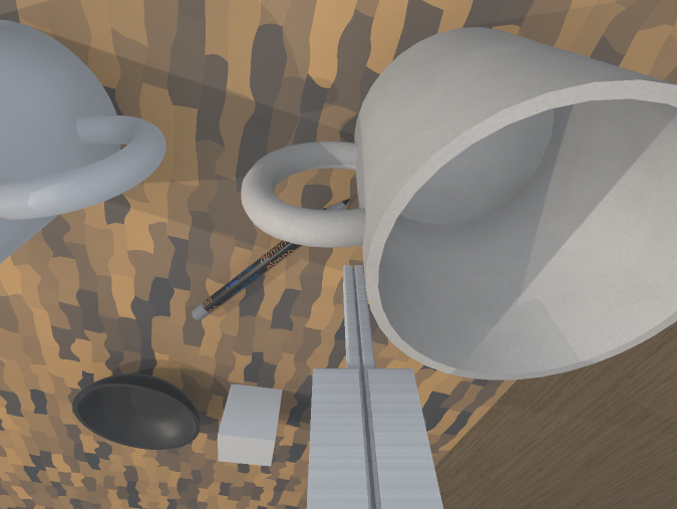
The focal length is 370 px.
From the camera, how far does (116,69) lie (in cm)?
14.0

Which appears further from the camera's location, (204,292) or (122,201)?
(204,292)

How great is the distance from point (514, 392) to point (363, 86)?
1.88m

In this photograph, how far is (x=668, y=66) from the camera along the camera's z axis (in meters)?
0.14

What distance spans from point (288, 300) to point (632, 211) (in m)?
0.16

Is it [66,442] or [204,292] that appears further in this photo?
[66,442]

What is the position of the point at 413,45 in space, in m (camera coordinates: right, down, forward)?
(0.027, -0.076, 0.135)

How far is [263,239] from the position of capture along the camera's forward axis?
0.19 meters

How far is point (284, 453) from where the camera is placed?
32.2 cm

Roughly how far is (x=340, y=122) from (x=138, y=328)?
0.583 ft

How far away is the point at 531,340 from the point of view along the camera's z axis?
117mm

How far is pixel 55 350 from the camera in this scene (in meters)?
0.24

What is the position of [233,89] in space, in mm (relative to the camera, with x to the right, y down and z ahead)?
(-42, -65, 144)

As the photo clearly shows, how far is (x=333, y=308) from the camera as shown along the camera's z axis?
216 millimetres

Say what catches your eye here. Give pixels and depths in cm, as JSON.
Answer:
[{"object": "pen", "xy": [251, 273], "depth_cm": 19.1}, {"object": "block", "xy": [249, 425], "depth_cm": 24.1}, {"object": "mug", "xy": [510, 213], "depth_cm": 16.3}, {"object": "bowl", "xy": [137, 412], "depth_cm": 27.6}]

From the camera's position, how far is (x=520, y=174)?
0.16 meters

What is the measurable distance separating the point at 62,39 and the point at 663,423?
8.444ft
